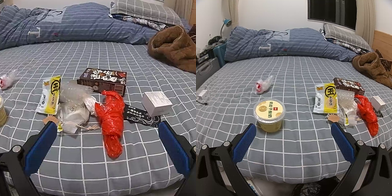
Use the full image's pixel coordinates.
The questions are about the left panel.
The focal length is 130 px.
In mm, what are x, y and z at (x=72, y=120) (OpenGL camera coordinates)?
(-62, -55, -292)

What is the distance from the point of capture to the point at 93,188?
209 mm

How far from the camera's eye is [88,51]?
73.9cm

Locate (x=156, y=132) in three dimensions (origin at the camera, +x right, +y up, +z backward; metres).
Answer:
(0.149, -0.092, -0.286)

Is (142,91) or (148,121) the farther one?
(142,91)

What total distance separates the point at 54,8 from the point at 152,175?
1448 mm

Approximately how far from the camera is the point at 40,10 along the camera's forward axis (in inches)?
33.50

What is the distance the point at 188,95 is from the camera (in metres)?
0.388

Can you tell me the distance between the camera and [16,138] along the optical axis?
0.265 m

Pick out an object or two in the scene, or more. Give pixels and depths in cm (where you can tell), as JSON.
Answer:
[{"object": "brown fleece garment", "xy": [179, 53], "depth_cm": 54.0}, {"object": "small white box", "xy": [156, 102], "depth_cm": 32.2}, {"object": "white paper bag", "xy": [73, 114], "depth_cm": 29.8}, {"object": "dark brown carton", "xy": [104, 80], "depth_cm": 38.2}, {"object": "red plastic bag", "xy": [111, 118], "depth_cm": 26.3}, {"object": "clear bubble bag", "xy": [73, 92]}]

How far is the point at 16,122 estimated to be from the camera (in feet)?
0.998

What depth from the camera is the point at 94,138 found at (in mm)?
277

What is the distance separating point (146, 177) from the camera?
0.706 feet

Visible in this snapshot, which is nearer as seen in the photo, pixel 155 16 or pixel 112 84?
pixel 112 84

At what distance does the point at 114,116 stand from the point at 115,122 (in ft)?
0.049

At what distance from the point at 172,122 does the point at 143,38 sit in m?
0.767

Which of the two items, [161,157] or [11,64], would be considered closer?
[161,157]

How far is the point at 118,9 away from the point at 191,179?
106.4cm
